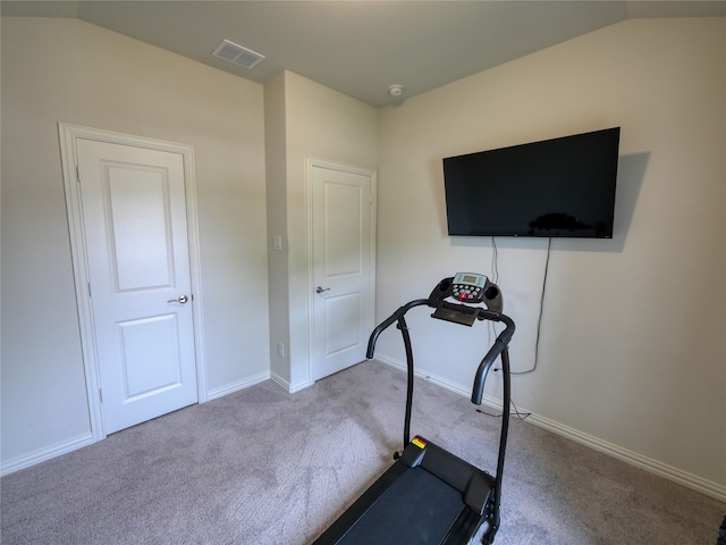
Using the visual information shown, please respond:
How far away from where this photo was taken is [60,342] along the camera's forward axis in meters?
2.02

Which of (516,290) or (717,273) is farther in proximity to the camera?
(516,290)

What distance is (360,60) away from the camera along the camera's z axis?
7.75 ft

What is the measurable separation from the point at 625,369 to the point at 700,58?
1.81 m

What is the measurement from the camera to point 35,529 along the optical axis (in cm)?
156

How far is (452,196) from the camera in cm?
260

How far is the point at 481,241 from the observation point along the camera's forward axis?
8.63 ft

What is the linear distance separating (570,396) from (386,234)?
2.09 metres

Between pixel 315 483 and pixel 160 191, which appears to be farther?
pixel 160 191

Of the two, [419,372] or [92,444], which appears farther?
[419,372]

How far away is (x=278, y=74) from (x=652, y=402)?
3.53 meters

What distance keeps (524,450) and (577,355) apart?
2.45 ft

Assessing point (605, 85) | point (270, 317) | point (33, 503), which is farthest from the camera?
point (270, 317)

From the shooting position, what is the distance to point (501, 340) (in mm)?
1421

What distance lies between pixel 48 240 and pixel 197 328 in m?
1.10

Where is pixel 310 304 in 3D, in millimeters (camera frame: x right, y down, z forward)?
(-487, 298, 2932)

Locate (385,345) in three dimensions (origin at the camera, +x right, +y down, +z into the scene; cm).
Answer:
(24, 81, 351)

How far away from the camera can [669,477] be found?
1912 mm

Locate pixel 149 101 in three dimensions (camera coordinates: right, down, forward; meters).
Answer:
(-1.50, -1.20, 2.23)

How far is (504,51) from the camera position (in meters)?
2.25

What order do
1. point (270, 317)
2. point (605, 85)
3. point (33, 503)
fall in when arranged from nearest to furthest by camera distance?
point (33, 503) < point (605, 85) < point (270, 317)

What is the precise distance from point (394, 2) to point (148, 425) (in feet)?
10.6

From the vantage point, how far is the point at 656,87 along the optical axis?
1838mm
